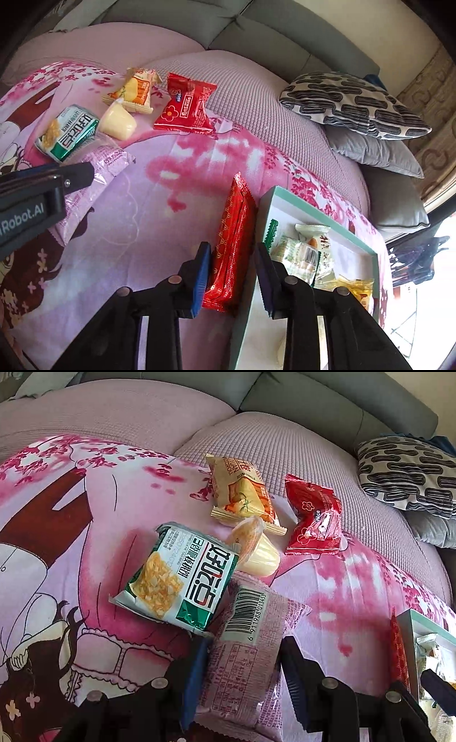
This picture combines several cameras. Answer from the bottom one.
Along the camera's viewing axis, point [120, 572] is 13 cm out.
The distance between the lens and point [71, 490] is 16 cm.
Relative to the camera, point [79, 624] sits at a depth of 11 cm.
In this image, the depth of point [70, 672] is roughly 9 cm.
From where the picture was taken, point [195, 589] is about 12 cm away.
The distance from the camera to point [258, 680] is 9 cm.
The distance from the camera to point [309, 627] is 16 cm.
